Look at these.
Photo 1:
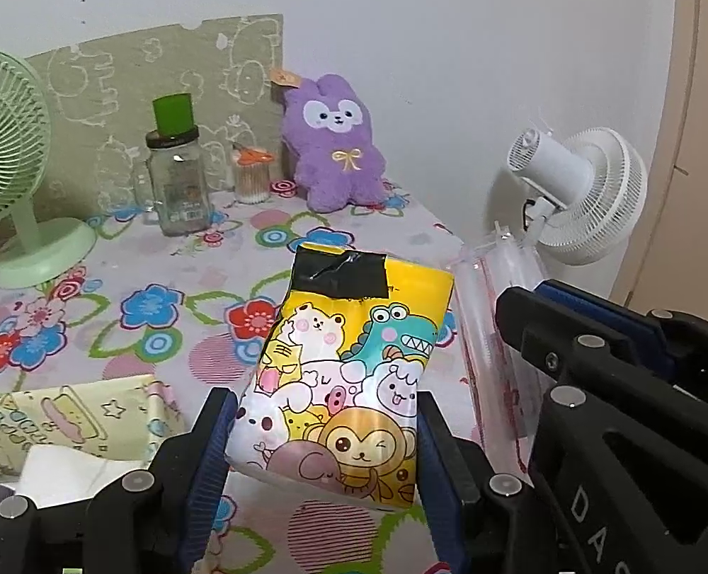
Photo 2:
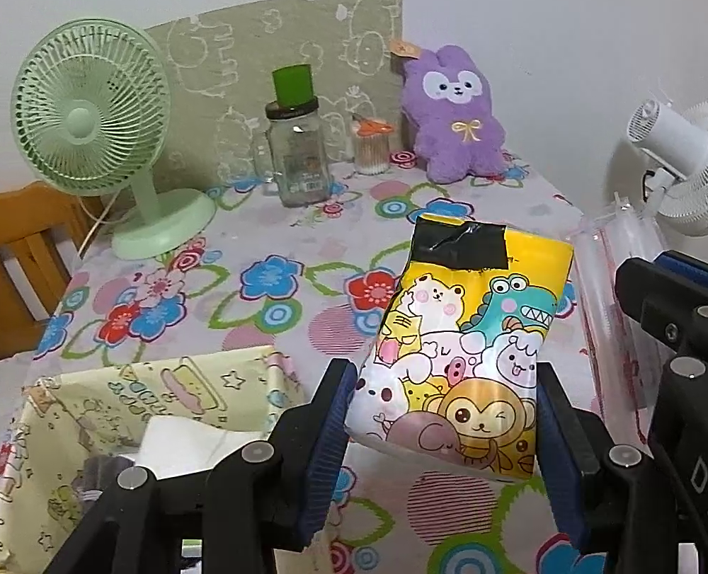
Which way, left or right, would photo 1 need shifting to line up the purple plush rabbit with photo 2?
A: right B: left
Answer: A
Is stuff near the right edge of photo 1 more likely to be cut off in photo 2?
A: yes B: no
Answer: A
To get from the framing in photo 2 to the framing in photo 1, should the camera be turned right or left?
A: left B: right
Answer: B
